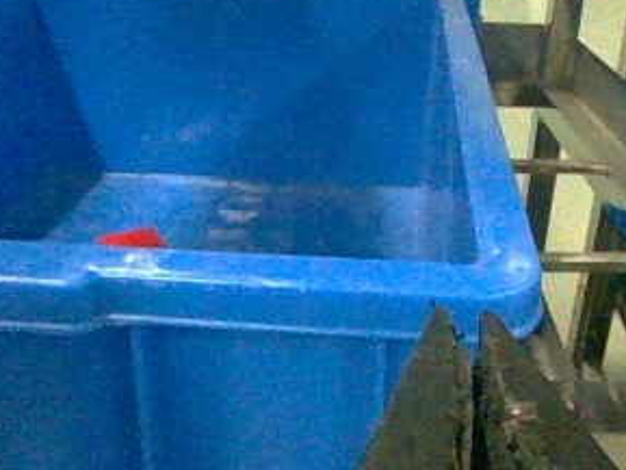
Camera-to-point at (x=523, y=107) range, in centimeters?
Answer:
111.4 cm
In terms of distance from the camera, by what margin does the point at (x=70, y=109) exceed the point at (x=499, y=252), in centimeters?
Answer:
47.3 cm
How far away from the viewer does the point at (x=70, y=239) sit, in centimeters?
Answer:
64.2 cm
Which one is closer up, the point at (x=176, y=222) or the point at (x=468, y=55)?
Answer:
The point at (x=468, y=55)
what's the real distance the point at (x=70, y=109) to the point at (x=499, y=252)
I need it in centimeters.
Answer:
54.5 cm
The point at (x=523, y=107) to the point at (x=70, y=239), how far, in centimeters?
Answer:
67.2 cm
What is the distance between the camera and the point at (x=377, y=193), in centimeters?
Answer:
69.9 cm
